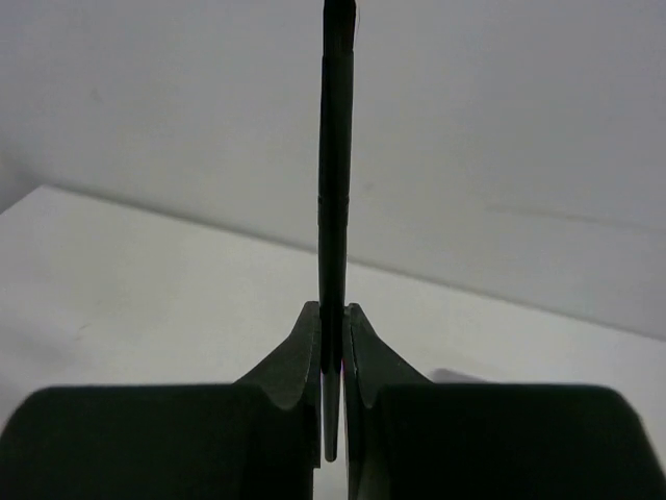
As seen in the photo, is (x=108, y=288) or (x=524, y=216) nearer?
(x=524, y=216)

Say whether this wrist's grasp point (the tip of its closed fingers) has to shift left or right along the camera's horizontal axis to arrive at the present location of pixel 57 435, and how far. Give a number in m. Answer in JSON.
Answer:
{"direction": "left", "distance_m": 0.019}

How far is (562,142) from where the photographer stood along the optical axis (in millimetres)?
346

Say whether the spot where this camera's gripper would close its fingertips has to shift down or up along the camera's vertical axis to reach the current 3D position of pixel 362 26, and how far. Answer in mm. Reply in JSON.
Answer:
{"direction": "up", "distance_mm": 216}

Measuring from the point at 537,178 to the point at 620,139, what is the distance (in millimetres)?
70

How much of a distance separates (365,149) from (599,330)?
0.34 meters

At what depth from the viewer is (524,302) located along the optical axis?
48.3 cm

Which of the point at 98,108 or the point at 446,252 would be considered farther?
the point at 98,108

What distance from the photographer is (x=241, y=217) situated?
589 mm

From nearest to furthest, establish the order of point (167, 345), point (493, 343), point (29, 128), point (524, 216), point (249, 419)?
point (249, 419) → point (524, 216) → point (493, 343) → point (167, 345) → point (29, 128)

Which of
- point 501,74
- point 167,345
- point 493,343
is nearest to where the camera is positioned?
point 501,74

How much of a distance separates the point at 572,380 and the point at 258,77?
0.46 meters

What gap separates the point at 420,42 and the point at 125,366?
0.47 meters

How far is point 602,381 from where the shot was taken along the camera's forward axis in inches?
16.76

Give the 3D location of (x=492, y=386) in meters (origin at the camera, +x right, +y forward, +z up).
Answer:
(0.013, 0.034, -0.011)

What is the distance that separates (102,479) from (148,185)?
673mm

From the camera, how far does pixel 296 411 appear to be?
0.07 metres

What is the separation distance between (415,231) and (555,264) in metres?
0.15

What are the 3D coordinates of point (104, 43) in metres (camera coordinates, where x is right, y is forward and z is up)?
(-0.275, 0.472, 0.247)

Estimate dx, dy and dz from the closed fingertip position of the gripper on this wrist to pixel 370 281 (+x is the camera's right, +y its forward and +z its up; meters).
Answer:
(0.043, 0.396, -0.014)

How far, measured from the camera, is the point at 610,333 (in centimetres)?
46.2

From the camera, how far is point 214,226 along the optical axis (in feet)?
2.07

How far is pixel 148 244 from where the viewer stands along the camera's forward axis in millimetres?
638

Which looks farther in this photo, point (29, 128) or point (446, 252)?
point (29, 128)

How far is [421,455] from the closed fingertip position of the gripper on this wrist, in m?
0.11

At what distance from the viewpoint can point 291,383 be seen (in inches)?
3.15

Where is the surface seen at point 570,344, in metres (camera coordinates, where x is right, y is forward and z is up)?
(0.260, 0.458, -0.101)
